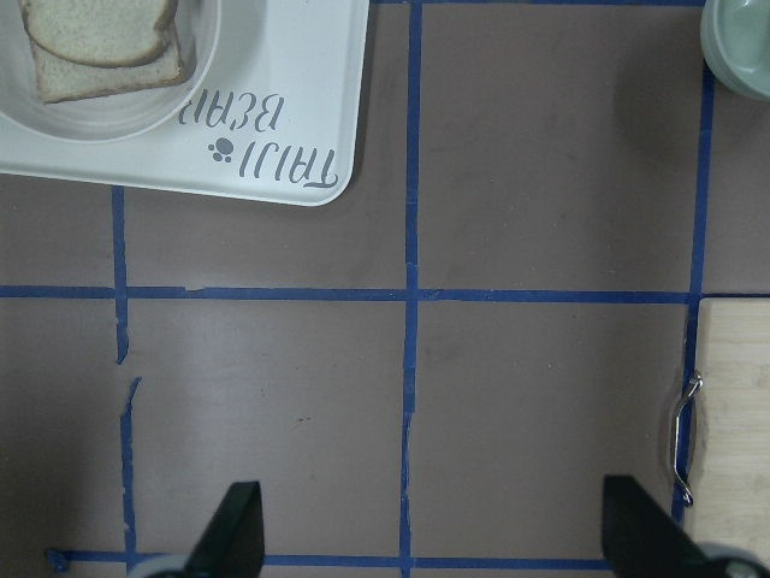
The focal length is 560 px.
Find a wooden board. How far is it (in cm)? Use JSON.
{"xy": [728, 514], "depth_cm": 47.5}
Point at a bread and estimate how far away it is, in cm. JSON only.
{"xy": [94, 33], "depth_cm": 42.2}
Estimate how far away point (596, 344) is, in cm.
47.3
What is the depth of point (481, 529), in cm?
49.2
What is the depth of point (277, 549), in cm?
49.4
